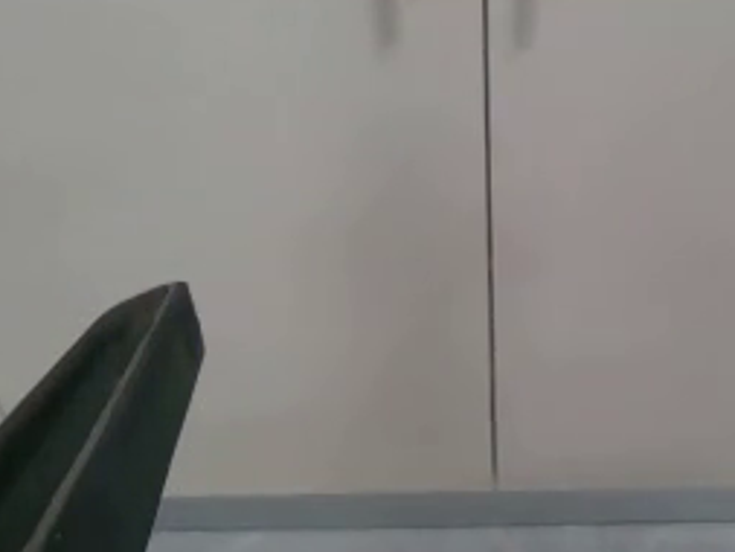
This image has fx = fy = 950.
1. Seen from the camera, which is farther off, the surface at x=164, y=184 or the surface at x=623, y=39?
I'd go with the surface at x=164, y=184.
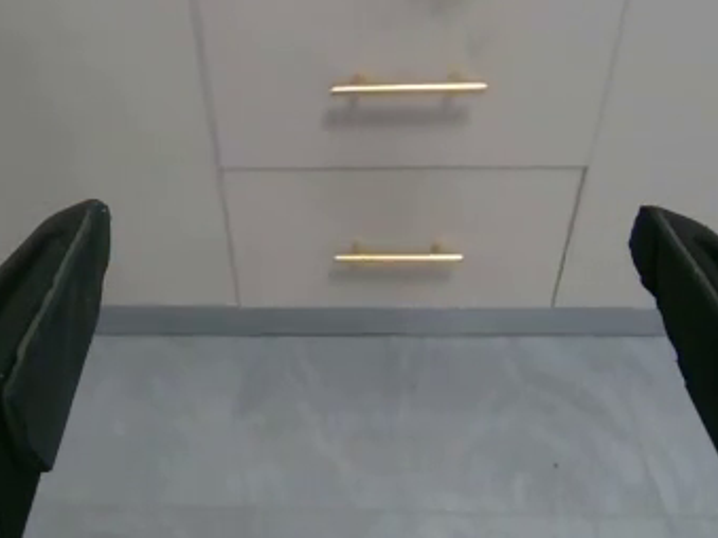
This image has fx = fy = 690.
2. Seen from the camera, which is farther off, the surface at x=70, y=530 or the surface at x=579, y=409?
I'd go with the surface at x=579, y=409.
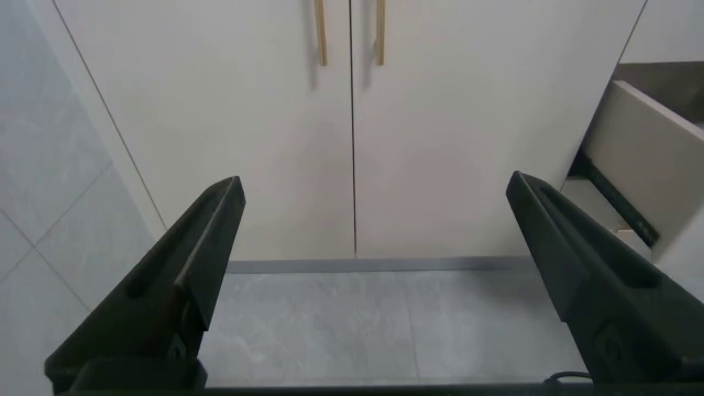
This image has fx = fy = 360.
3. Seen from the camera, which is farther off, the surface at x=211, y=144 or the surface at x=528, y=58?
I'd go with the surface at x=211, y=144.
